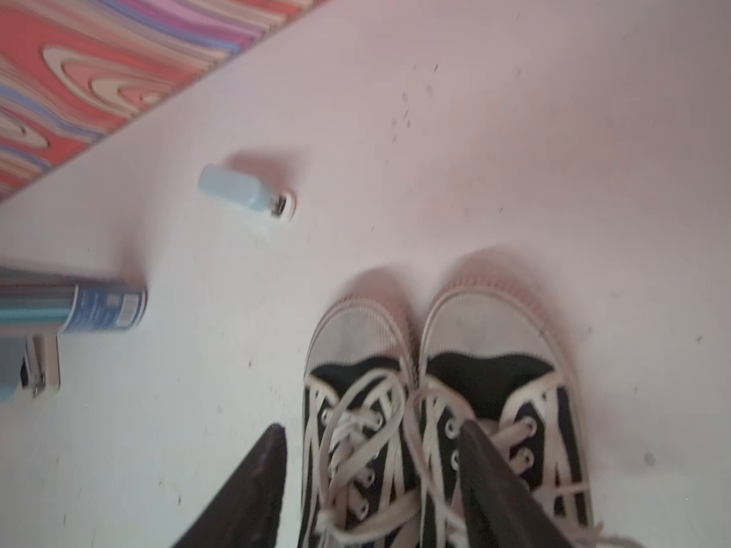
Robot, how far are your fingertips from the white shoelace at x=345, y=452? In cm, please. Format: JSON
=> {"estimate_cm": 14.9}
